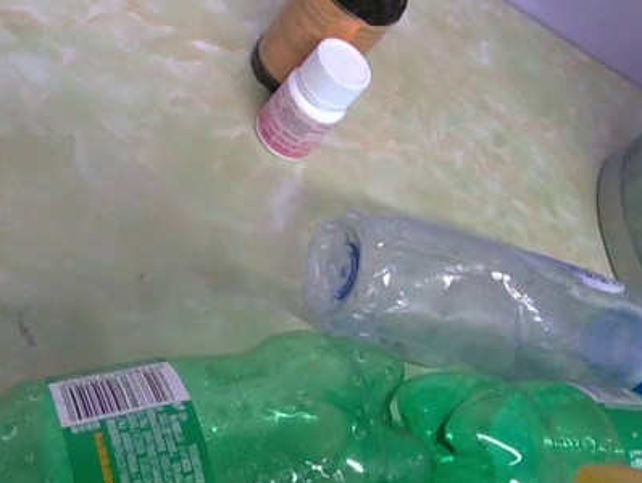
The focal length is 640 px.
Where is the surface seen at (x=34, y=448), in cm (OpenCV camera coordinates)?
(-6.2, 4.5, 13.0)

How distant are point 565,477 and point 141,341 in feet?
0.48

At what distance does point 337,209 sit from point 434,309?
80 millimetres

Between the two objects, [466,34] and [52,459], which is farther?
[466,34]

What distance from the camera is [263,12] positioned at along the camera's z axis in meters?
0.32

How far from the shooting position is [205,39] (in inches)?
11.48

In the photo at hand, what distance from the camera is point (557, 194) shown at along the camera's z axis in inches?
15.85

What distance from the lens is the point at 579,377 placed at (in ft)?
0.88

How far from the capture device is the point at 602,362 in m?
0.28

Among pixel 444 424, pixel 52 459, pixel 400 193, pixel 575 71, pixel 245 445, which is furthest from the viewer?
pixel 575 71

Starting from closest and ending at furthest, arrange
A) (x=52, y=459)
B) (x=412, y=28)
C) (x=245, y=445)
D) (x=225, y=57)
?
(x=52, y=459) < (x=245, y=445) < (x=225, y=57) < (x=412, y=28)

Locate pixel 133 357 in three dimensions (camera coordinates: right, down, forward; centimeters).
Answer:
(-6.3, 3.9, 20.6)

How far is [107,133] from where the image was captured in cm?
23.8

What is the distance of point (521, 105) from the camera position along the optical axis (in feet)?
1.40

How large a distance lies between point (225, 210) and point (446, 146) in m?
0.15

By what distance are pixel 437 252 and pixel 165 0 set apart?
17.0 centimetres

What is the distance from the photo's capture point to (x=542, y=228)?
37.7 cm

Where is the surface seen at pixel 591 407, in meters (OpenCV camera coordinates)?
(0.095, 0.059, 0.236)

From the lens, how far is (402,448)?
0.18 meters

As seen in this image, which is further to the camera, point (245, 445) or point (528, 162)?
point (528, 162)

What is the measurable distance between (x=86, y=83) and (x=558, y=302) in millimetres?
205

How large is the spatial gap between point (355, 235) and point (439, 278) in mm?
34

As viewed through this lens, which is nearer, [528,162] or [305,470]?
[305,470]
